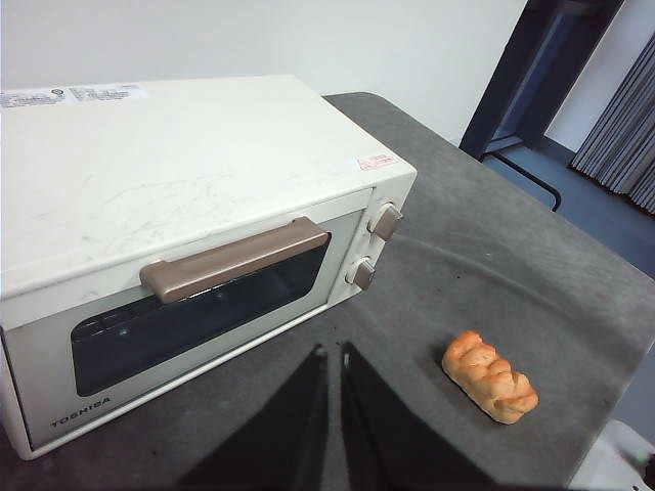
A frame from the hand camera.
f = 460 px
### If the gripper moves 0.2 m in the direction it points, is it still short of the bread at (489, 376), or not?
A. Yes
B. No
A

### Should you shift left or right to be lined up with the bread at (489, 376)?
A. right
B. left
A

